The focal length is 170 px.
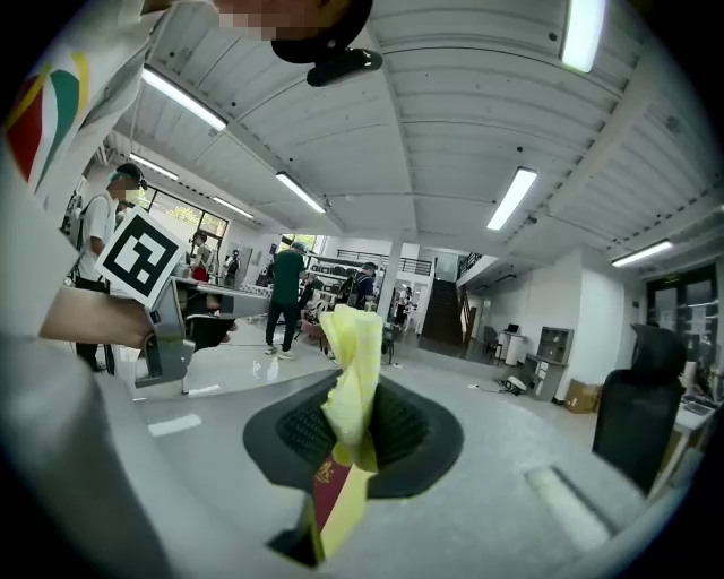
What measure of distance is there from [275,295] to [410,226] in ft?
9.90

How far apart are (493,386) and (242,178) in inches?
246.22

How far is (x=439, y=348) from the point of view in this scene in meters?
3.72

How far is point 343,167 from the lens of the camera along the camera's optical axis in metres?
2.20

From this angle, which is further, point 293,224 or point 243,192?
point 293,224

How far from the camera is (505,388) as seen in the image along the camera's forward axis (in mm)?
2270

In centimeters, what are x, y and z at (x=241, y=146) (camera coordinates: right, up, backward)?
(-162.5, 191.6, -166.9)

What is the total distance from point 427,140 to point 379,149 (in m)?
0.58

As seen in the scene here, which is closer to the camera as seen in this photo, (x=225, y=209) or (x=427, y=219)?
(x=427, y=219)

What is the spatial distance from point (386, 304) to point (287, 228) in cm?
349.1

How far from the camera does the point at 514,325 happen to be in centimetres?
355.3

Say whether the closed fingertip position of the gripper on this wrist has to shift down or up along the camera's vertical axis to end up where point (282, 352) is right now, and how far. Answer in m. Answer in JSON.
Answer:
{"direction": "down", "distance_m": 0.927}

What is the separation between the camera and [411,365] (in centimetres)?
300.2

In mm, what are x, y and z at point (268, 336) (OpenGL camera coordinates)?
(-1234, -706, -2108)

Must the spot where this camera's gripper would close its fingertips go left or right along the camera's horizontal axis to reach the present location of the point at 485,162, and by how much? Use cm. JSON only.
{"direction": "right", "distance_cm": 143.2}

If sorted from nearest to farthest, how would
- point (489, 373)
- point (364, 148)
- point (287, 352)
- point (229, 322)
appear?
point (229, 322)
point (364, 148)
point (287, 352)
point (489, 373)

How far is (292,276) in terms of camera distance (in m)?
2.01

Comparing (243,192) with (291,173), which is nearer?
(291,173)

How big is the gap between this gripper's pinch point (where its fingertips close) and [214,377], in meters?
1.97

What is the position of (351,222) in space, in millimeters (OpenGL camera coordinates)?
(-194, 1552, -4053)

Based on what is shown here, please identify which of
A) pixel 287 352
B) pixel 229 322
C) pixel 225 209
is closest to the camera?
pixel 229 322

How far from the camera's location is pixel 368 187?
2.55 meters

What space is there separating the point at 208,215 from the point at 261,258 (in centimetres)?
218.6

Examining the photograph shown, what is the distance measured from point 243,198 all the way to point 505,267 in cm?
700.8

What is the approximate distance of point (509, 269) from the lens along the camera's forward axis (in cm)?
381.3

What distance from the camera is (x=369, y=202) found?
2995 mm

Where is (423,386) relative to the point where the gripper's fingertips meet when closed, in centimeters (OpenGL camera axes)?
(95.6, -144.0, -208.5)
